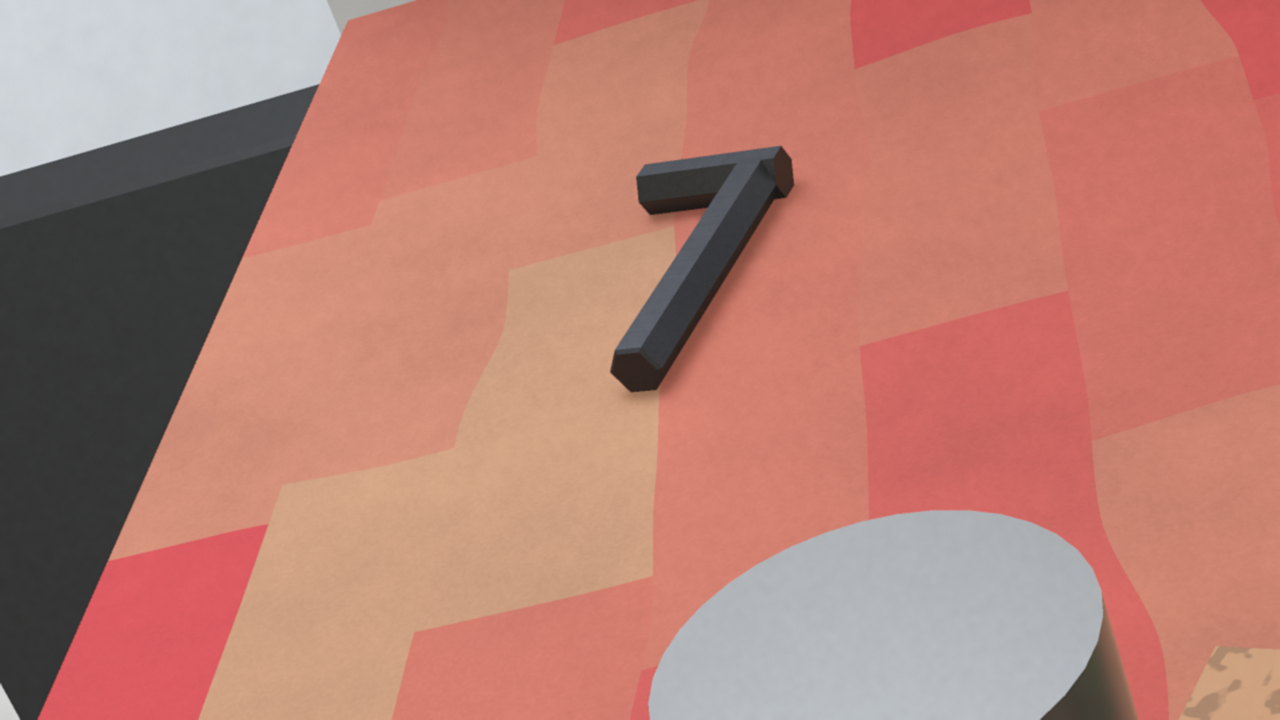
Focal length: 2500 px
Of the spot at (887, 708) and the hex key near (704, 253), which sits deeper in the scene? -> the hex key near (704, 253)
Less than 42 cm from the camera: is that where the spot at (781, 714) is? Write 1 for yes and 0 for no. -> 1
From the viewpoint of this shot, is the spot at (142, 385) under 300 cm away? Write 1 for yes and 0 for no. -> 1
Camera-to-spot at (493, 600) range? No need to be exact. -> approximately 37 cm
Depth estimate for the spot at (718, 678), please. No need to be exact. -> approximately 20 cm
